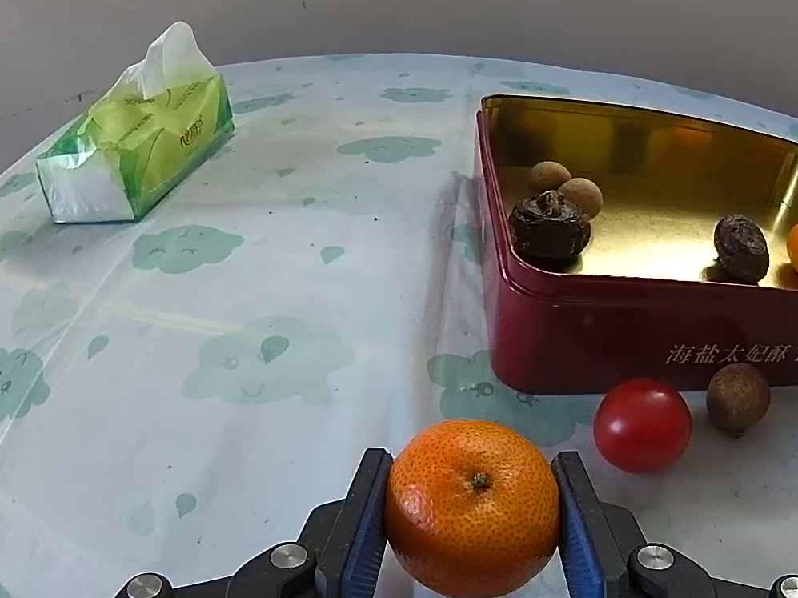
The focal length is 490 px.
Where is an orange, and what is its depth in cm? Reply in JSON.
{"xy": [474, 506], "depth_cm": 9.4}
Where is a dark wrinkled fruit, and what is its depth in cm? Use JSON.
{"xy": [740, 242], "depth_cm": 22.1}
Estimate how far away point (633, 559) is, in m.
0.078
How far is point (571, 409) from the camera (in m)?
0.170
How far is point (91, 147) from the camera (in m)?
0.216
